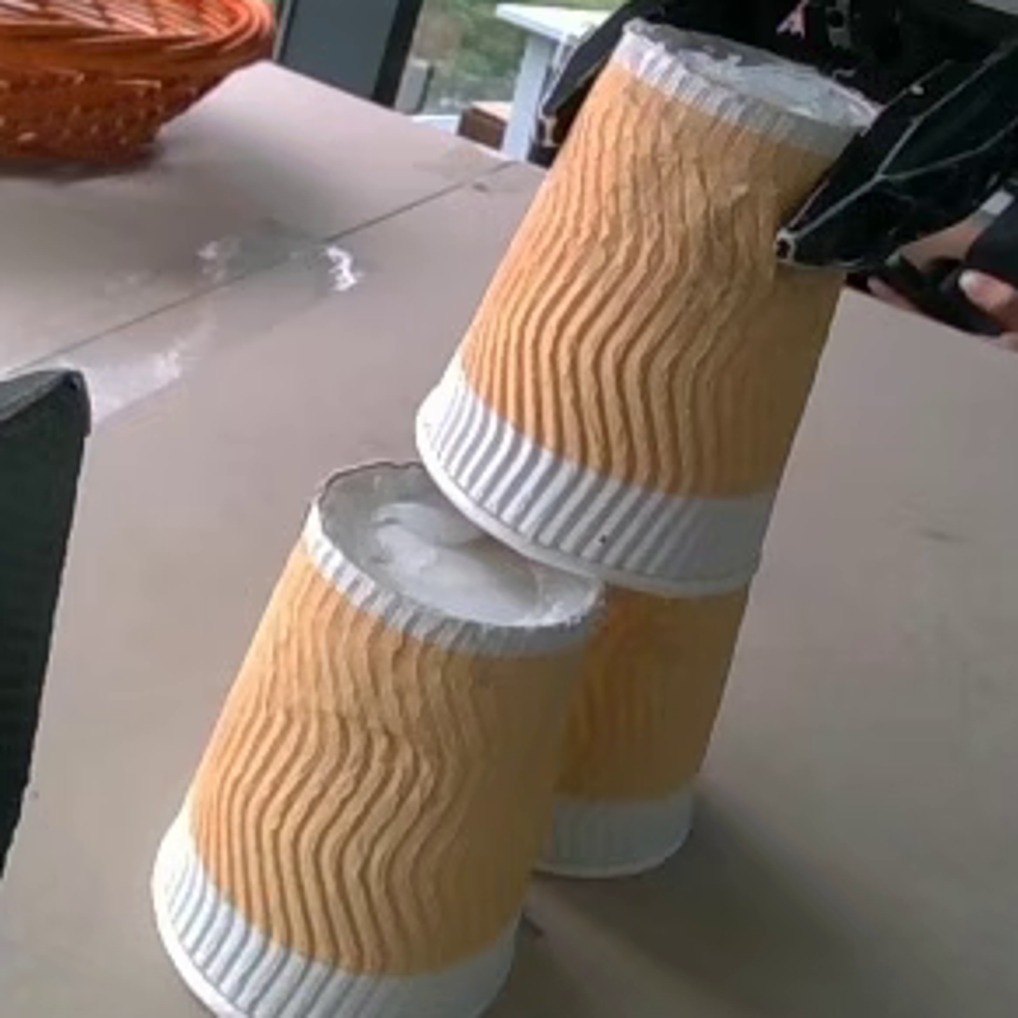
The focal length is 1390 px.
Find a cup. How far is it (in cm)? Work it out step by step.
Location: (344, 869)
Opposite edges: (223, 706), (540, 846)
Apparent size = √((540 − 223)² + (846 − 706)²) = 347 px
Real size ≈ 5.9 cm
Depth = focal length × real size ÷ apparent size = 1390 × 5.9 ÷ 347 = 23.6 cm
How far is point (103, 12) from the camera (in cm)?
64.4
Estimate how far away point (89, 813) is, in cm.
25.3
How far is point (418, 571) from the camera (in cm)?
22.4
